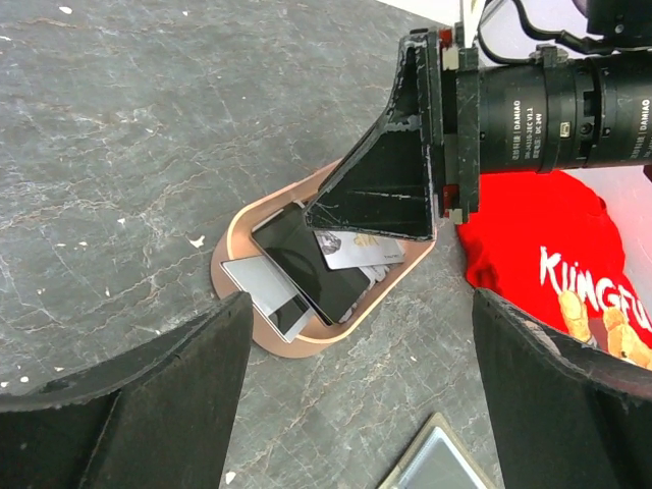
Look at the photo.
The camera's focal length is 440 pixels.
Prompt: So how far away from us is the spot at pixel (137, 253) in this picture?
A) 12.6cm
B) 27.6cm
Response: B

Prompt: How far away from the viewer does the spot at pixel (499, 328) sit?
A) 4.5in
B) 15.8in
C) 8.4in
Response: A

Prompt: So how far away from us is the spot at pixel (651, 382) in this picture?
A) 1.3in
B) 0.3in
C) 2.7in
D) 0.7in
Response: C

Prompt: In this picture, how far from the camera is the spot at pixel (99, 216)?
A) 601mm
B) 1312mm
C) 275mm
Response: C

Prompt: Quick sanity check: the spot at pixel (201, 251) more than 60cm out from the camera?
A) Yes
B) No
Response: B

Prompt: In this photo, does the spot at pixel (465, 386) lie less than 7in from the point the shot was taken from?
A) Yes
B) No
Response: B

